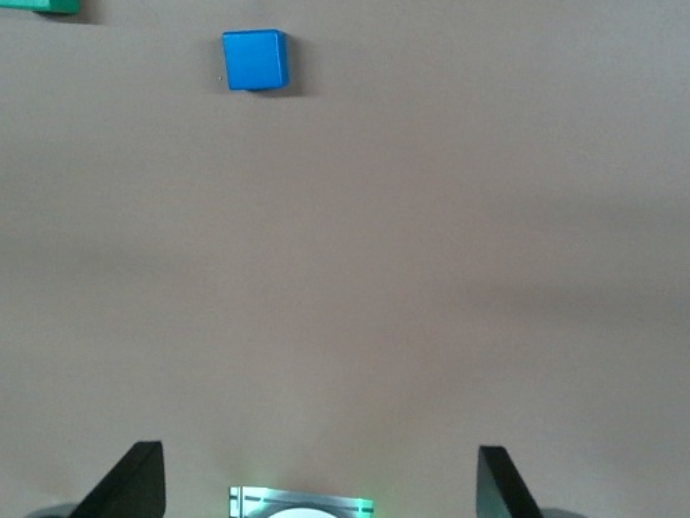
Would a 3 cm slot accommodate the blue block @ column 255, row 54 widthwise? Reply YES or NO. NO
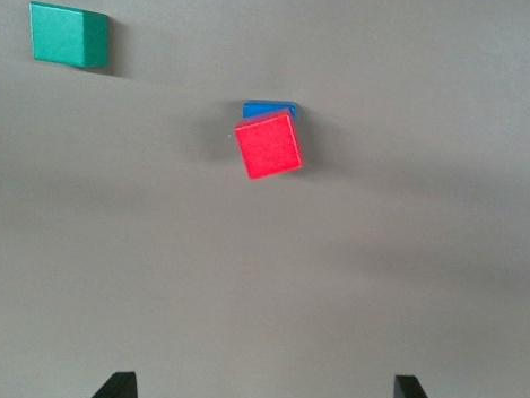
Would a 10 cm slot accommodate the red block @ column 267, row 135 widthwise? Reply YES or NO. YES
